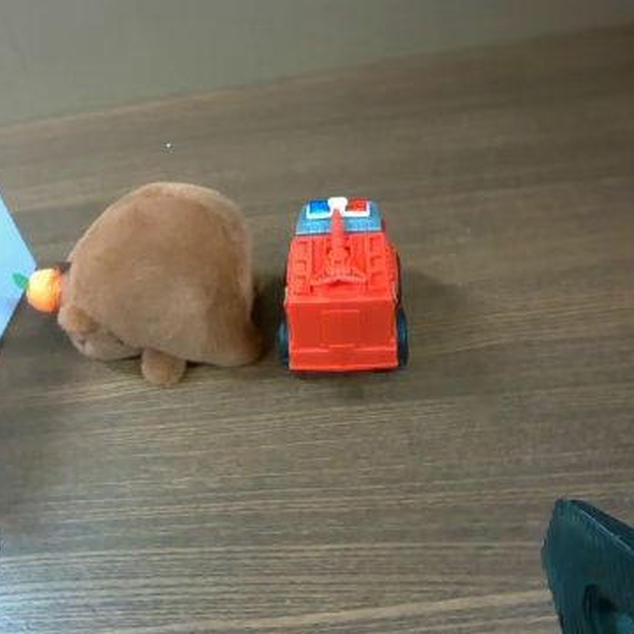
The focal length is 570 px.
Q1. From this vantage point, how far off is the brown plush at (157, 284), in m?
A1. About 0.270 m.

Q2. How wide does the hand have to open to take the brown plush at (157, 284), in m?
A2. About 0.096 m.

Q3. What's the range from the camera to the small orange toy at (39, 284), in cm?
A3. About 31.2 cm.

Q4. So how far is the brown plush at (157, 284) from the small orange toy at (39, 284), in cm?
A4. About 8.4 cm.

